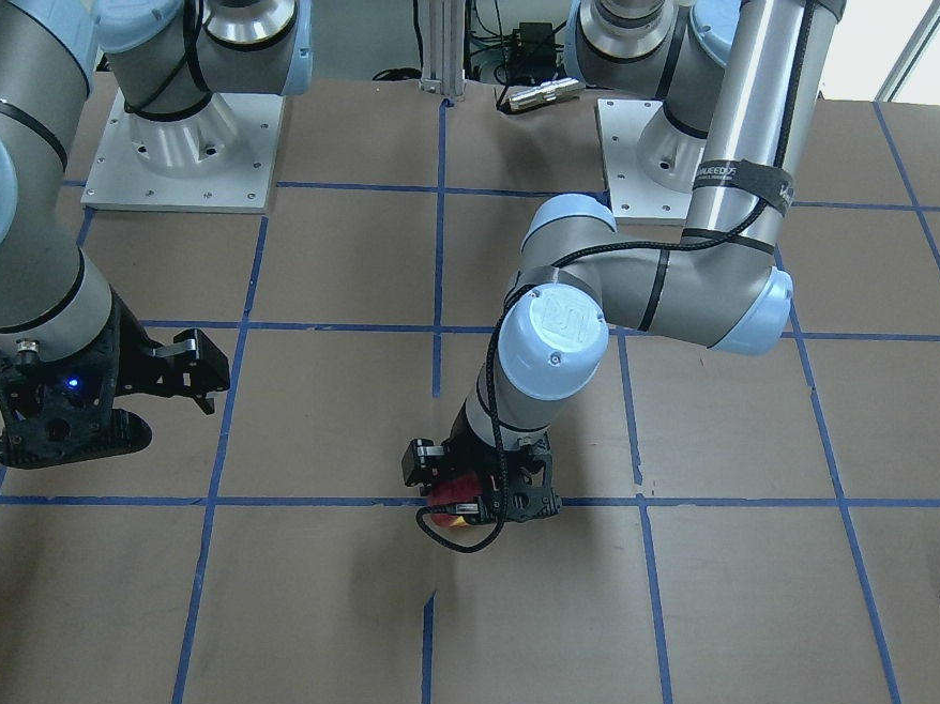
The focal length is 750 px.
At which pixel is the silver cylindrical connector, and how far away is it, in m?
(557, 90), 1.181 m
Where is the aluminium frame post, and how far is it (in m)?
(442, 20), 1.086 m
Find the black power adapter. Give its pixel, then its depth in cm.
(532, 42), 223.3 cm
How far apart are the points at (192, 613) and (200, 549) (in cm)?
6.8
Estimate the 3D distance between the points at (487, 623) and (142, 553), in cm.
37.9
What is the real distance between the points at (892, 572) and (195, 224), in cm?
98.8
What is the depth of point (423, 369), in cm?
93.9
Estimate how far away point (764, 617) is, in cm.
80.5
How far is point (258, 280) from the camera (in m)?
0.995
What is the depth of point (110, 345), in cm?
48.2
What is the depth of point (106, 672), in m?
0.746
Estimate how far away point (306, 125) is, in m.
1.150
